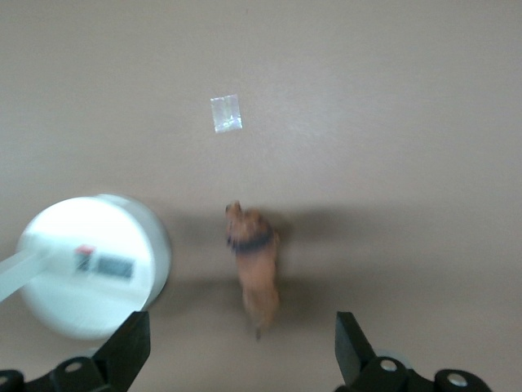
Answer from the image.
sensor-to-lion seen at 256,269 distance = 23.6 cm.
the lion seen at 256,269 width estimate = 3.2 cm.
